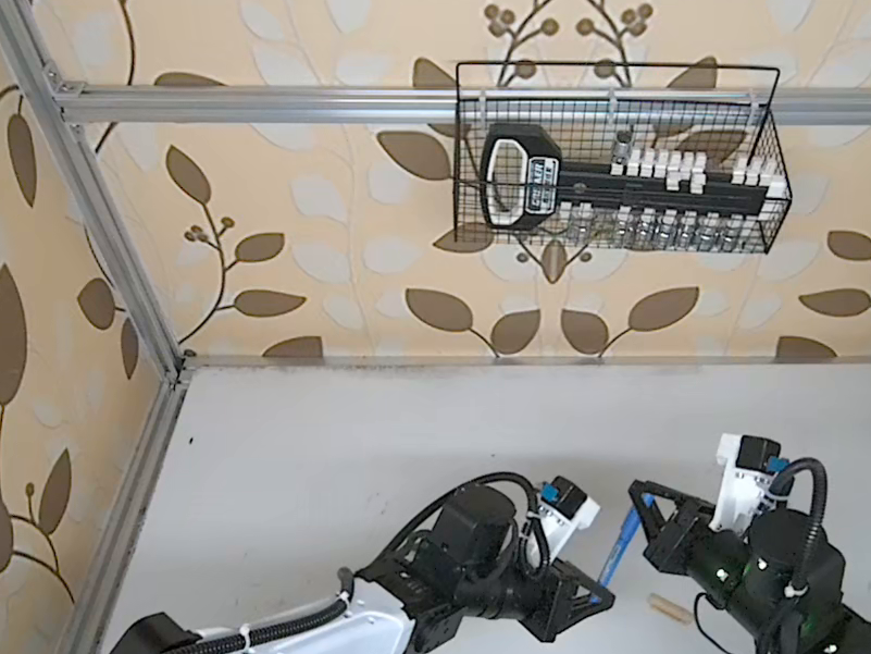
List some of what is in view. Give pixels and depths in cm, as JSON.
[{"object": "black tool in basket", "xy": [527, 180], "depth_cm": 84.7}, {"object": "beige pen cap", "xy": [682, 615], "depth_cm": 95.0}, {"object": "aluminium rear crossbar", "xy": [677, 106], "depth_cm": 91.6}, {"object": "rear wire basket", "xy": [611, 156], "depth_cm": 82.2}]
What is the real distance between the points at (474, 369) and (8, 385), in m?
0.61
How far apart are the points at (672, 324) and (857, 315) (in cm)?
27.0
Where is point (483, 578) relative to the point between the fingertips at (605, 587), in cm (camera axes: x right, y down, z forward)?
-12.2, -3.0, -12.3
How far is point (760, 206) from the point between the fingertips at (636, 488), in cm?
33.2
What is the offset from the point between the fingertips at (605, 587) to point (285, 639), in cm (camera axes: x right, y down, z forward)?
-25.0, -1.7, -29.1
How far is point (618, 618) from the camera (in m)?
0.81
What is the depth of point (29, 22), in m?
0.88
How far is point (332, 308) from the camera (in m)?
1.19
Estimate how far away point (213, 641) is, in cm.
49.9
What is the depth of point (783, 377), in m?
1.22
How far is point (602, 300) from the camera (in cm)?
118.0
